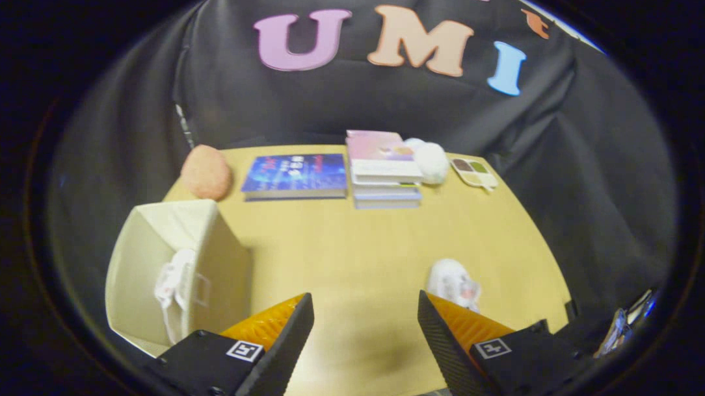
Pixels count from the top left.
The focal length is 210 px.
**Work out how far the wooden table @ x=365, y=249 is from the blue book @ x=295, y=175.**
0.274 m

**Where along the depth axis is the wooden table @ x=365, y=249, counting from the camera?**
0.423 m

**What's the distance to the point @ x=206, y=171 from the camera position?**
0.464 m

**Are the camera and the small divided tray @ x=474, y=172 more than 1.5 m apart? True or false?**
False

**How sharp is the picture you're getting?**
Rather soft and blurry, with dark edges.

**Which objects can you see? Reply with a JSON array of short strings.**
["table", "cream open box", "white shoe in the box", "white shoe on the table", "blue book", "stack of books", "pinkish rounded object", "white fluffy object", "small pale item with dark panels", "black cloth backdrop", "colourful letters", "gripper fingers"]

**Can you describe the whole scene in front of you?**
I'm looking at a light wooden table with a cream open box on the left holding a white shoe, and another white shoe on the right of the tabletop. Books and a few small objects sit along the back edge. Behind the table hangs a black cloth with colourful letters on it, and my two gripper fingers reach in from the bottom.

